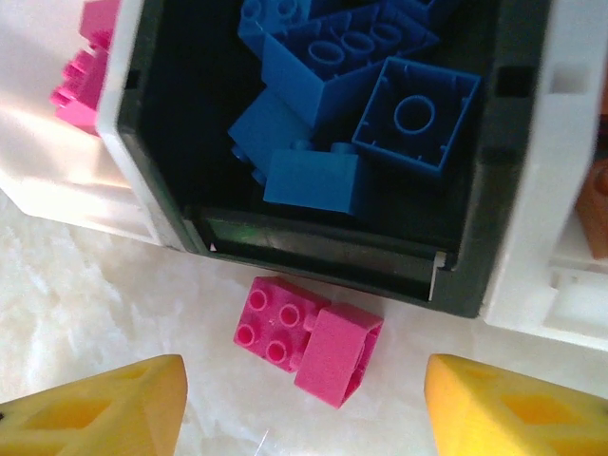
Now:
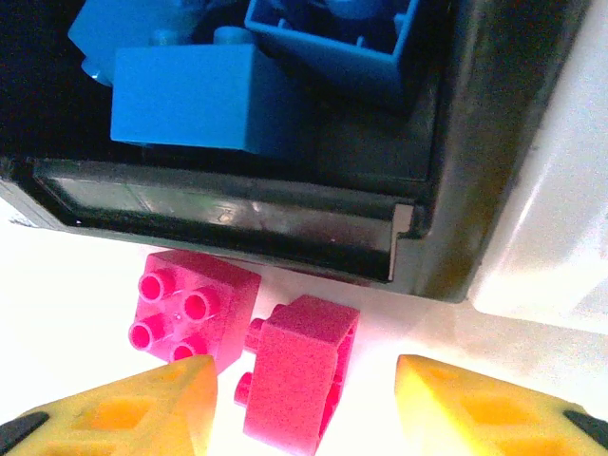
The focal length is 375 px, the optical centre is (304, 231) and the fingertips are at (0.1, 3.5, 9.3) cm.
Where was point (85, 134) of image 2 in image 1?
[231, 192]
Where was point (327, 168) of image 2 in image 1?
[387, 226]
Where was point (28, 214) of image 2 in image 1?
[185, 242]
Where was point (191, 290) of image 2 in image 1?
[285, 303]
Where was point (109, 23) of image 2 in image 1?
[257, 127]
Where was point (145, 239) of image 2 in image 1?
[263, 264]
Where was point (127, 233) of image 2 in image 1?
[253, 259]
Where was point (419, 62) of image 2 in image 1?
[453, 166]
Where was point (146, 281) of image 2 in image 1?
[254, 295]
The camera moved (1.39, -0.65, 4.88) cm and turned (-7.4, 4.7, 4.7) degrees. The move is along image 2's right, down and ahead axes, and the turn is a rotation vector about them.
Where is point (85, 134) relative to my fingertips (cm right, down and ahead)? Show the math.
In image 1: (231, 192)
Lens distortion: small
With the camera's turn undone = (231, 192) rotated by (7.4, -4.7, -4.7) degrees = (191, 149)
Disparity in x = 191 - 85 = 106 px
Pixels from centre = 191 - 304 = -113 px
Depth = (focal length * move right - pixels from centre * move ahead) / disparity = (375 * 1.39 - (-113) * 4.88) / 106 = (521.25 - (-551.44)) / 106 = 1072.69 / 106 = 10.1 cm
Right of the camera = (x - centre x) * depth / focal length = (85 - 304) * 10.1 / 375 = -5.9 cm
Down from the camera = (y - centre y) * depth / focal length = (134 - 231) * 10.1 / 375 = -2.6 cm
From the fingertips = (right, down, depth) - fingertips = (-5.9, -2.6, 10.1) - (0.1, 3.5, 9.3) = (-6.0, -6.1, 0.8) cm
Would closing now pinch that exact spot? no
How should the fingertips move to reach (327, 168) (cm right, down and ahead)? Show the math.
In image 1: (387, 226)
Lens distortion: small
With the camera's turn undone = (387, 226) rotated by (7.4, -4.7, -4.7) degrees = (353, 172)
Disparity in x = 353 - 327 = 26 px
Pixels from centre = 353 - 304 = 49 px
Depth = (focal length * move right - pixels from centre * move ahead) / disparity = (375 * 1.39 - 49 * 4.88) / 26 = (521.25 - 239.12) / 26 = 282.13 / 26 = 10.9 cm
Right of the camera = (x - centre x) * depth / focal length = (327 - 304) * 10.9 / 375 = 0.7 cm
Down from the camera = (y - centre y) * depth / focal length = (168 - 231) * 10.9 / 375 = -1.8 cm
From the fingertips = (right, down, depth) - fingertips = (0.7, -1.8, 10.9) - (0.1, 3.5, 9.3) = (0.6, -5.3, 1.6) cm
Would closing now pinch that exact spot? no
